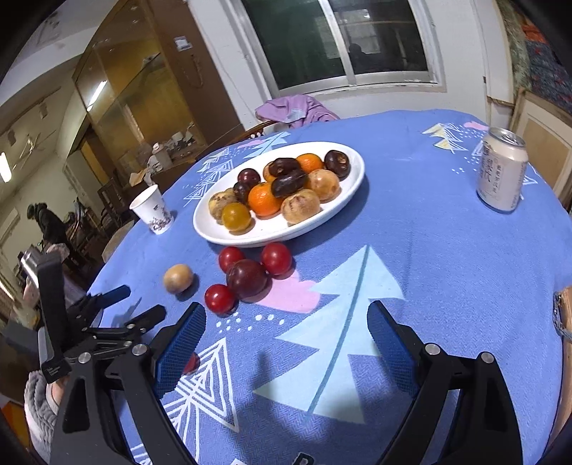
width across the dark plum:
0.038 meters
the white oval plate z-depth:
0.217 meters
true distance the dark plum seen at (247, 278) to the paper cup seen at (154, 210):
0.293 meters
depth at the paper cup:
0.364 meters
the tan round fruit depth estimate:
0.232 meters
